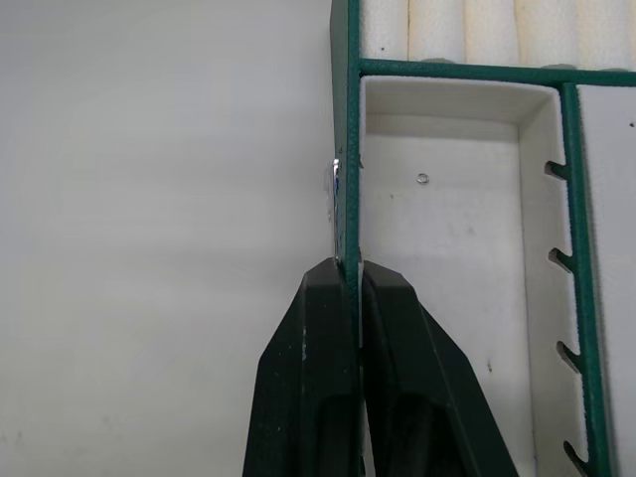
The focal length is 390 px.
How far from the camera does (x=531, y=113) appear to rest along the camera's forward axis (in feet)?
0.39

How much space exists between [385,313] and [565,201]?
6.5 cm

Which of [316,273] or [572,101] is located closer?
[316,273]

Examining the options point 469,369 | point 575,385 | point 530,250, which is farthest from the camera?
point 530,250

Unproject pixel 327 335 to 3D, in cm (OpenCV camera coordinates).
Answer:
(0.2, 1.6, 6.6)

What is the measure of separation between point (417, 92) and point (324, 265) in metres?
0.06

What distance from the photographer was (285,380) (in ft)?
0.21

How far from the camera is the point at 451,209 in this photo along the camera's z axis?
12.2cm

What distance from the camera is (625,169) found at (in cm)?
10.1

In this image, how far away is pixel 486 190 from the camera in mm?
124

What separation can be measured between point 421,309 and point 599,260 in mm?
56

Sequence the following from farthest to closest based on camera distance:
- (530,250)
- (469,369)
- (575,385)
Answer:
(530,250) → (575,385) → (469,369)

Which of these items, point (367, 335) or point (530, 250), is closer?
point (367, 335)

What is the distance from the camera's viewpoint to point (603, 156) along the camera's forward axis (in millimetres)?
102

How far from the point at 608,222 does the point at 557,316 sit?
0.089ft

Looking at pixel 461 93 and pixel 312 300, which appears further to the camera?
pixel 461 93

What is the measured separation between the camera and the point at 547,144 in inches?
4.35

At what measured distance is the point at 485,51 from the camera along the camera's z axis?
0.361 feet

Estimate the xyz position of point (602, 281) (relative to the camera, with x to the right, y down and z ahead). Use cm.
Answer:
(7.0, 1.1, 9.4)

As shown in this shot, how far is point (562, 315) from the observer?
98 mm

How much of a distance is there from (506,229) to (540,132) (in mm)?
30

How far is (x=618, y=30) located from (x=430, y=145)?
0.197 ft

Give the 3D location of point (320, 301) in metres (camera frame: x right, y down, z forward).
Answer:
(0.000, 0.012, 0.072)
